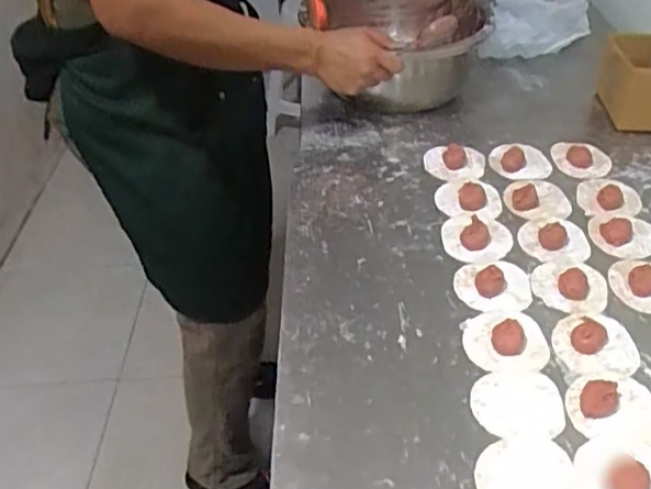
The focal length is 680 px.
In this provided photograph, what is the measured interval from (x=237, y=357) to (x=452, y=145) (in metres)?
0.538

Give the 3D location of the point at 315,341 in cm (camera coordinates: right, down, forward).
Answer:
(-0.8, 9.4, 68.2)

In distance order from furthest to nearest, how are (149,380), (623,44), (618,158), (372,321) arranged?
(149,380), (623,44), (618,158), (372,321)

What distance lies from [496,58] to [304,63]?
0.380m

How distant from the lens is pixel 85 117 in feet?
3.297

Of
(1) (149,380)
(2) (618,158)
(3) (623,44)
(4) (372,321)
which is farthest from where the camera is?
(1) (149,380)

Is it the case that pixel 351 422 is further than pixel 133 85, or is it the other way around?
pixel 133 85

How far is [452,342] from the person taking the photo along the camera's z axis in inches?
26.74

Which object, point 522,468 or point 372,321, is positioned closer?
point 522,468

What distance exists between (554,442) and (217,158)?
0.693 metres

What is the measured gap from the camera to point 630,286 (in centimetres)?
70.7

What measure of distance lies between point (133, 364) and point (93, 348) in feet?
0.430

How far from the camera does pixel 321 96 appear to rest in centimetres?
99.7

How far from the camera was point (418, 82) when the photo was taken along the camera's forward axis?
969 millimetres

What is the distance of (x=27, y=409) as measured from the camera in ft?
5.566

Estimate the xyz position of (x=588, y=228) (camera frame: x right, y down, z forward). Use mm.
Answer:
(317, -19, 790)

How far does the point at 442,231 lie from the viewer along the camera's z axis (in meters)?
0.801

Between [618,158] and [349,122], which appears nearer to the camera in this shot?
[618,158]

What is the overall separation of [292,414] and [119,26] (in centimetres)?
57.9

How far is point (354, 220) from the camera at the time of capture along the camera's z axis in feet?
2.704

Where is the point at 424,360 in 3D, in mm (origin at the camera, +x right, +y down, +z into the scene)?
(97, 113, 662)

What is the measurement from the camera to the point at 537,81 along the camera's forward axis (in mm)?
1054
